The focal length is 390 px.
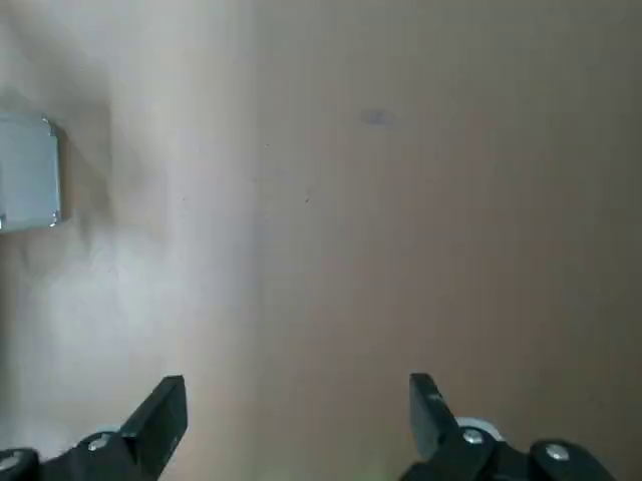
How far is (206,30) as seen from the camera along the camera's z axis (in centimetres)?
55.9

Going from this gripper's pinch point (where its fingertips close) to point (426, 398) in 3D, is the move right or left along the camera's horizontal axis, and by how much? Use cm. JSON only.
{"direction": "right", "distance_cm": 4.0}

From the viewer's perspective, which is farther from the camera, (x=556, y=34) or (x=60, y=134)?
(x=60, y=134)

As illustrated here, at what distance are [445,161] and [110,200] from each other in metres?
0.52

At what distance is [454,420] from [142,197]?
600mm

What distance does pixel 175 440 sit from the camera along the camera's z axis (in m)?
0.13

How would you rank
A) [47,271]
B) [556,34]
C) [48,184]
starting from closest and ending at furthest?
[556,34], [48,184], [47,271]

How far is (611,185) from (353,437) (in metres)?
0.56

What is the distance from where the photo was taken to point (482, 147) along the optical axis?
56.1cm

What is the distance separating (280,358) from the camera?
0.63 meters

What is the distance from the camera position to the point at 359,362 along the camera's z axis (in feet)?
2.05

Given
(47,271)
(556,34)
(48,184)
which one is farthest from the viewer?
(47,271)

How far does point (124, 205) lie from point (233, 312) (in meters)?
0.24

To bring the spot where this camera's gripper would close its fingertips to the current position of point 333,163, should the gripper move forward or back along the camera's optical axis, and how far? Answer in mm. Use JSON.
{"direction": "forward", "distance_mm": 423}

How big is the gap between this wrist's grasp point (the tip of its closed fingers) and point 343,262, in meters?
0.45

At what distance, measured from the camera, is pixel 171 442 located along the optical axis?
0.401 ft

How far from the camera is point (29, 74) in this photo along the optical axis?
0.59 m

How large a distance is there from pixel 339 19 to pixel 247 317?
1.529ft

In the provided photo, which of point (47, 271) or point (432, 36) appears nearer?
point (432, 36)

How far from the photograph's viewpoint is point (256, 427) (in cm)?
65.4

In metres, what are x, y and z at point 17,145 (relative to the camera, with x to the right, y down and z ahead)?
(-0.409, -0.130, 0.517)

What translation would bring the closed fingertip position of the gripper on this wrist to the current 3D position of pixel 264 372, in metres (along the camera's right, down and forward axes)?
(-0.087, 0.159, 0.482)

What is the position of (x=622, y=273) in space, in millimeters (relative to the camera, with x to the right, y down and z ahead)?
(450, 46, 578)

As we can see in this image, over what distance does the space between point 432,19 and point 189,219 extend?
0.46 meters

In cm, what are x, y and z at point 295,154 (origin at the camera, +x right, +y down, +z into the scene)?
(-4.0, -13.1, 58.0)

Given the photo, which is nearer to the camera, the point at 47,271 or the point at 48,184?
the point at 48,184

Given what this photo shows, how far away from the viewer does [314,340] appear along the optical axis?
0.62m
